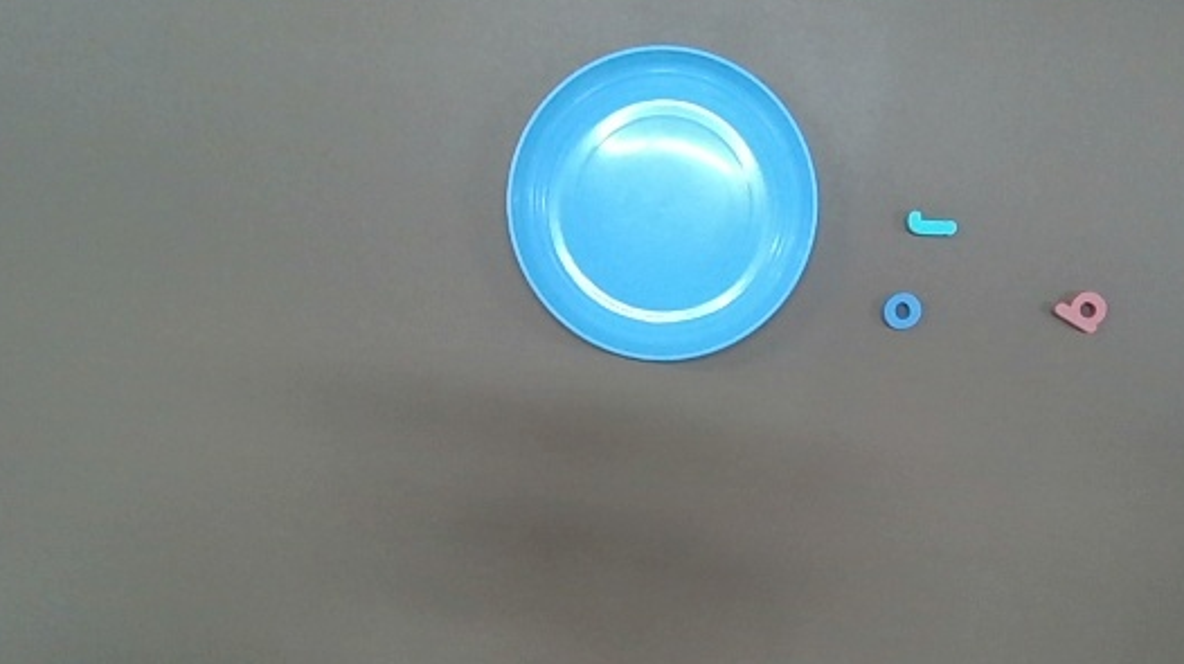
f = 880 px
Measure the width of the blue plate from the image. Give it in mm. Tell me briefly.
Best guess: 198 mm.
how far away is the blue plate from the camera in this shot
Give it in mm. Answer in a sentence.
Its depth is about 568 mm.
